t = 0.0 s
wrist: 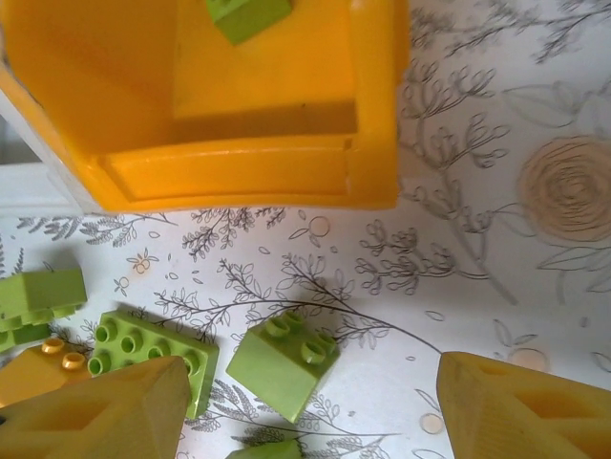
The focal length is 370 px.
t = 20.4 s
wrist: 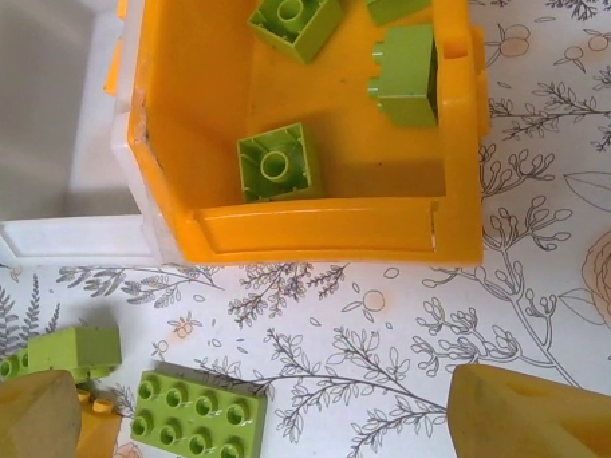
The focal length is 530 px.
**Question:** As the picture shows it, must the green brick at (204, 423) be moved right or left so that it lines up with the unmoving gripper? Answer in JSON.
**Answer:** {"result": "right"}

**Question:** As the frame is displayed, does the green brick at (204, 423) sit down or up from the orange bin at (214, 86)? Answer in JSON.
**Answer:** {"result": "down"}

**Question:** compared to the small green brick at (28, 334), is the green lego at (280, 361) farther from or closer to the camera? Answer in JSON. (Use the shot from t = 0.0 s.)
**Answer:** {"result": "closer"}

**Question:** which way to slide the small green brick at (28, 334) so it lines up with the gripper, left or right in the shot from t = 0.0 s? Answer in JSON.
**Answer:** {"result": "right"}

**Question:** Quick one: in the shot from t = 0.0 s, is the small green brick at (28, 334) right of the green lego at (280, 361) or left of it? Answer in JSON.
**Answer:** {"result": "left"}

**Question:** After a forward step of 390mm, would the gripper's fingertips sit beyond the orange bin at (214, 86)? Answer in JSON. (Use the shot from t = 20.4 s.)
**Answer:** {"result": true}

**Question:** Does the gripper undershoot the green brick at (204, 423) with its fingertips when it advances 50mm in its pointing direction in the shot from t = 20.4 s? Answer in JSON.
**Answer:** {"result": true}

